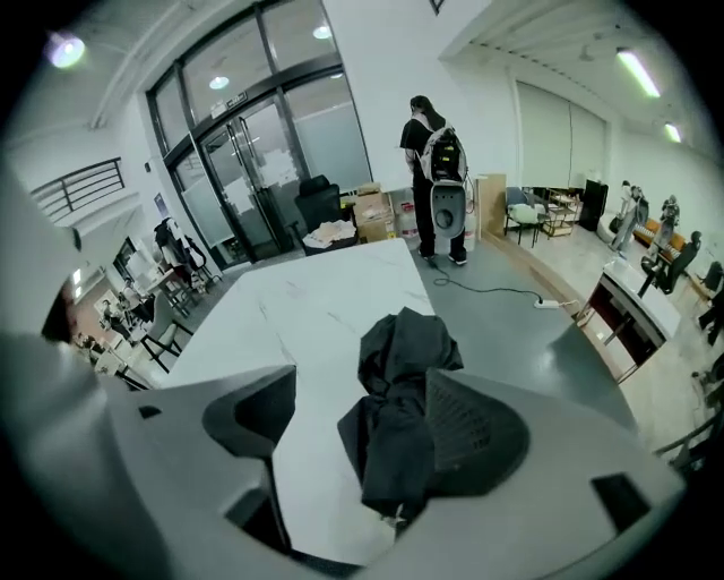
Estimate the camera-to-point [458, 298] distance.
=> About 127 cm
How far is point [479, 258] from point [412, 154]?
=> About 122 cm
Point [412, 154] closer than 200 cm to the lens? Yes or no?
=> Yes
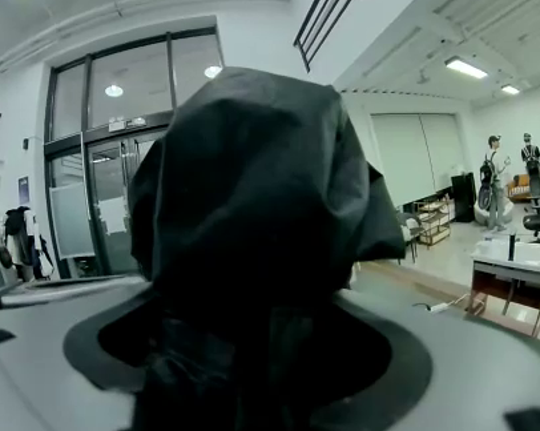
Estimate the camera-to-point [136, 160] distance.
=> About 269 cm
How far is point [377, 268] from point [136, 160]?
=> About 397 cm
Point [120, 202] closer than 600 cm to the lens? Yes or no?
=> Yes
